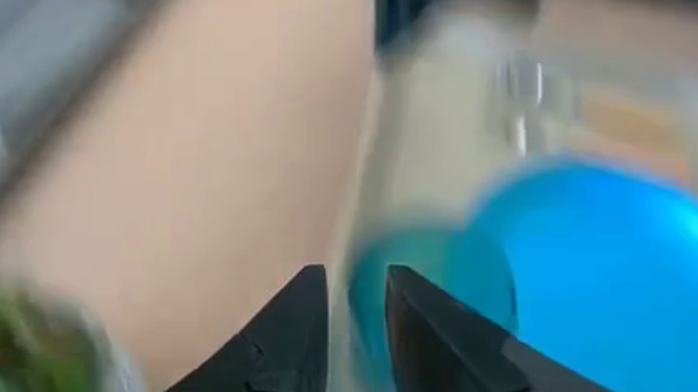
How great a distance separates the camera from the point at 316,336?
75 mm

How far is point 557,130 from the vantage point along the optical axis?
2.012 ft

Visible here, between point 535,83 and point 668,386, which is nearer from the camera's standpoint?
point 668,386

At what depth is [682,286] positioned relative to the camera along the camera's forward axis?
1.668ft

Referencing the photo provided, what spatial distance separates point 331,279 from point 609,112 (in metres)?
0.386

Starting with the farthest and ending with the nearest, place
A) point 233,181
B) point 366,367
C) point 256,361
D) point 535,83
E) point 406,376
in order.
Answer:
point 535,83 > point 233,181 > point 366,367 > point 406,376 > point 256,361

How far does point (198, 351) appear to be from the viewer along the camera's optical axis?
0.456 m

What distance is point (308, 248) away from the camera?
507 millimetres

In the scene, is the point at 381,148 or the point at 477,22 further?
the point at 477,22

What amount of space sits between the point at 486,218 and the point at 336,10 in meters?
0.339

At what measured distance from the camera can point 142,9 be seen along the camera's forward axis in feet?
2.141

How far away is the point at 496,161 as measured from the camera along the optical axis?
1.901ft

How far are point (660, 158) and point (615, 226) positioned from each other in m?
0.136

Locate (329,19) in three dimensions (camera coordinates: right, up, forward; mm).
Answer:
(-25, 223, 680)

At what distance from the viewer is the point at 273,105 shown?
0.595 metres

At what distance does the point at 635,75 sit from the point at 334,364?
20.39 inches

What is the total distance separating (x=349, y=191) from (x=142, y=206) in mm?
206

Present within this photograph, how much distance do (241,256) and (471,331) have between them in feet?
1.446

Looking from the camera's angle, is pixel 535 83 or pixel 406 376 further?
pixel 535 83

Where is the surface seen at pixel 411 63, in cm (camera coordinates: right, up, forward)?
(7.2, 15.6, 64.3)

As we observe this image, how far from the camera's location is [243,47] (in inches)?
25.12

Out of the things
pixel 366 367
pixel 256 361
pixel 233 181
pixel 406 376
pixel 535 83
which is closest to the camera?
pixel 256 361

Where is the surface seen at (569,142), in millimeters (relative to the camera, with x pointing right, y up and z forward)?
(239, 59, 607)
